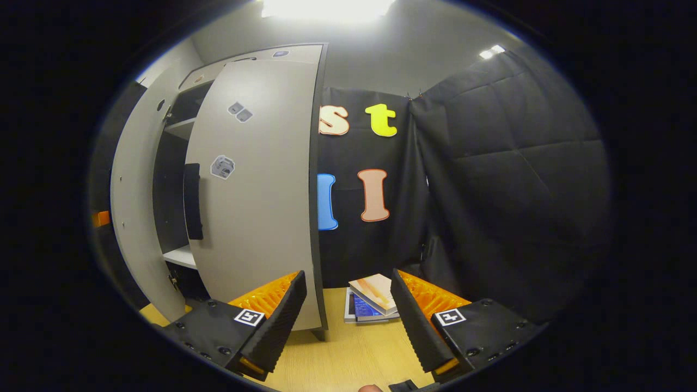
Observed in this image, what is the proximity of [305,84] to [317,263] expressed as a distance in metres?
0.432

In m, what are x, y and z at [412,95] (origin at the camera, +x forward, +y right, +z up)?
(1.029, 0.474, 0.901)

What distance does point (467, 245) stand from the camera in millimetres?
618

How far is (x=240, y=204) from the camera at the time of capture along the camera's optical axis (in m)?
0.256

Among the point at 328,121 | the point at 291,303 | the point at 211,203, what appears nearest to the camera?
the point at 291,303

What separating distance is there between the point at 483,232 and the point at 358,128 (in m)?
0.889

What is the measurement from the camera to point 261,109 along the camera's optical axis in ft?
0.848

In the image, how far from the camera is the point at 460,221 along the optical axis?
671 mm

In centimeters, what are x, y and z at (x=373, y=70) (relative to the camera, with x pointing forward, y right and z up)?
(94.7, 17.6, 109.7)

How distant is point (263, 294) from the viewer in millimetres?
95

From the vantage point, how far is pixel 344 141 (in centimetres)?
92.2

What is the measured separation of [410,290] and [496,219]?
62.0 cm

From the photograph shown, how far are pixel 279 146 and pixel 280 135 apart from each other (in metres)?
0.024

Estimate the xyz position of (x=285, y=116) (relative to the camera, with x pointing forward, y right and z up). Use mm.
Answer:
(284, -123, 182)

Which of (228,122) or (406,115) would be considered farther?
(406,115)

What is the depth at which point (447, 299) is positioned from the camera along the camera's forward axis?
0.082m

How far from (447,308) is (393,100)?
1.301 m

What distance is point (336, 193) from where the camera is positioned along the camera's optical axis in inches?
35.57

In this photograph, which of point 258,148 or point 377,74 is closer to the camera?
point 258,148

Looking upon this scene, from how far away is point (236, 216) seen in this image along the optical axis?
251 millimetres

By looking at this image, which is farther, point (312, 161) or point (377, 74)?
point (377, 74)

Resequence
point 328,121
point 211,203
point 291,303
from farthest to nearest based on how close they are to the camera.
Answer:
point 328,121
point 211,203
point 291,303
